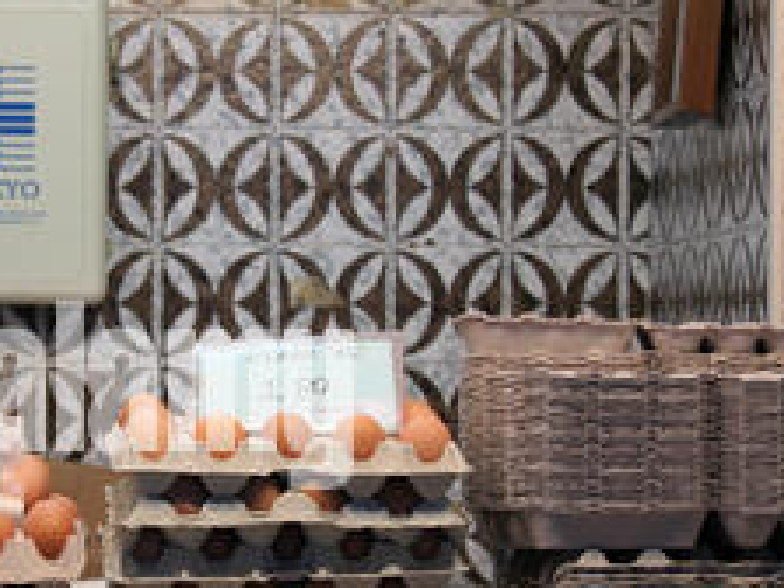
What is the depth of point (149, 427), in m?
1.807
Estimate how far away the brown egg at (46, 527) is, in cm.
177.0
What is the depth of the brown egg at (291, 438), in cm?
179.6
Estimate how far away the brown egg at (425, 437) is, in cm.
178.8
